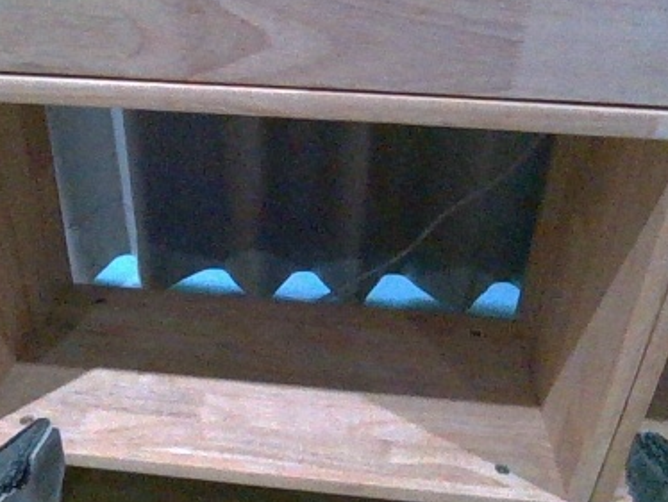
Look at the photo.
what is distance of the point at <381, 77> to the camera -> 0.442 m
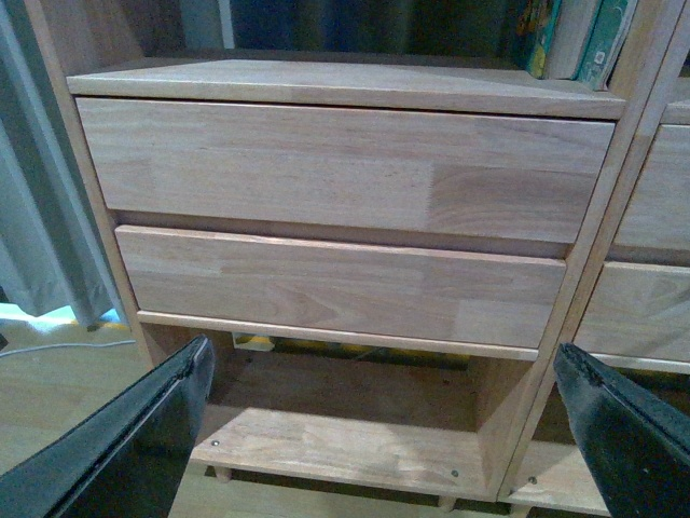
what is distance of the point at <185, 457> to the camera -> 0.089 m
